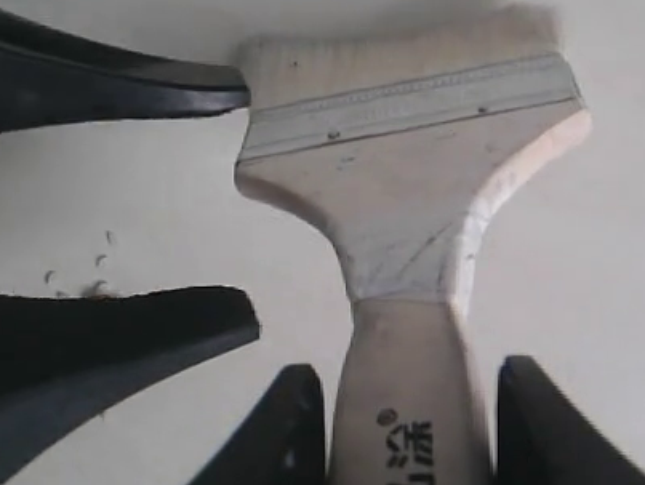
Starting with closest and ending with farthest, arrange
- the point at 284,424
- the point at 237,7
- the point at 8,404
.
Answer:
1. the point at 284,424
2. the point at 8,404
3. the point at 237,7

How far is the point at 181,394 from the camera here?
0.889ft

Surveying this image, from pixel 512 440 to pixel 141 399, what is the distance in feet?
0.63

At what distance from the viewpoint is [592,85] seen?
10.43 inches

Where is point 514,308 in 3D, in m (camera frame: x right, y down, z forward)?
(0.067, 0.023, 0.270)

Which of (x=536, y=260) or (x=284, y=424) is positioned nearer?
(x=284, y=424)

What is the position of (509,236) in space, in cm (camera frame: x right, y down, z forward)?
(6.5, -0.2, 26.8)

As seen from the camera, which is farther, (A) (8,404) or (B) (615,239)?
(B) (615,239)

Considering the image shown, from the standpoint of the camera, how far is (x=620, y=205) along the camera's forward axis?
0.27m

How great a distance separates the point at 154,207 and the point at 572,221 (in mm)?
142

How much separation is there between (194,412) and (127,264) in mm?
54

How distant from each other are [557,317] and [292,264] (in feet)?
0.31

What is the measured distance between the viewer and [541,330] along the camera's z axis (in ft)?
0.89

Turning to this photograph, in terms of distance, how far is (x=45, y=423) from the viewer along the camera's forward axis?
7.41 inches

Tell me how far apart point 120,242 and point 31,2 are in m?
0.08

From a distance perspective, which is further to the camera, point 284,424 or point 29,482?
point 29,482

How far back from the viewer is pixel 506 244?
26.9 cm

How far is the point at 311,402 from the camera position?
105mm

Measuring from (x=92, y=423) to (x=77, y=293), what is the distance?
0.04m

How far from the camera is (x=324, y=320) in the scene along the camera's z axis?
0.886 ft

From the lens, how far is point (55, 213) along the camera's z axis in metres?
0.27

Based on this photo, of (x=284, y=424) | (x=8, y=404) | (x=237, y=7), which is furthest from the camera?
(x=237, y=7)

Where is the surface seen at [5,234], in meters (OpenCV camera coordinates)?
(-0.101, -0.003, 0.266)
